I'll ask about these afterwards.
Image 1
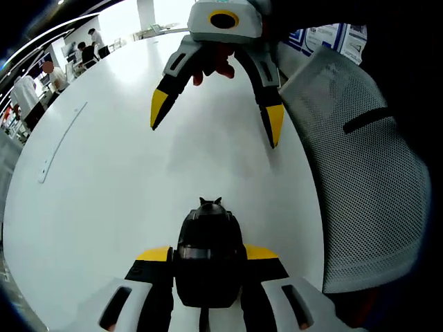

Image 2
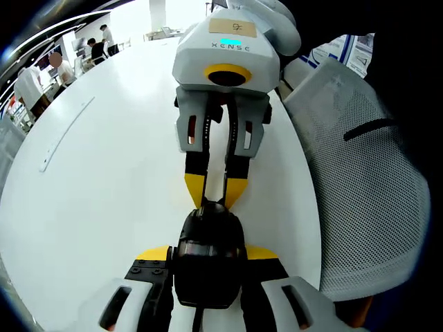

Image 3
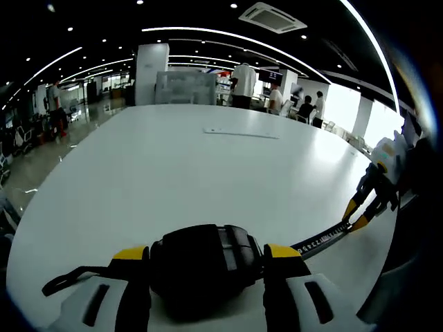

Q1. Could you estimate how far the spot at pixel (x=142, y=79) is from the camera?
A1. Roughly 312.1 centimeters.

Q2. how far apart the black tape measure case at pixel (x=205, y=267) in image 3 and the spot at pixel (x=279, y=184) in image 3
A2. Roughly 24.8 centimeters.

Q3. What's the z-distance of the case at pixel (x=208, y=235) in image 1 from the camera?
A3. Roughly 8.2 centimeters.

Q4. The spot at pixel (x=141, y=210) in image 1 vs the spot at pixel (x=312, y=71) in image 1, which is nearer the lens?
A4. The spot at pixel (x=141, y=210) in image 1.

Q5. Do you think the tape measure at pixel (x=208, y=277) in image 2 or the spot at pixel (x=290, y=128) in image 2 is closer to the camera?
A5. The tape measure at pixel (x=208, y=277) in image 2.

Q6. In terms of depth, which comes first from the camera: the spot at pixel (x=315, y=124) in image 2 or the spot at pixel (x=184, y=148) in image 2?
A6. The spot at pixel (x=184, y=148) in image 2.

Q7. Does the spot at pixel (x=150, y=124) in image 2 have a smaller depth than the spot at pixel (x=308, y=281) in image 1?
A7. No.

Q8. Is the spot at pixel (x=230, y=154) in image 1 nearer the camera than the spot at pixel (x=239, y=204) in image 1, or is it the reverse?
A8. The spot at pixel (x=239, y=204) in image 1.

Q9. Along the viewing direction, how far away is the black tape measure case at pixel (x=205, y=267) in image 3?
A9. Roughly 6.7 centimeters.

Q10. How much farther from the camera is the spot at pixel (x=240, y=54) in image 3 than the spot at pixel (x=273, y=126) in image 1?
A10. 406.5 centimeters.

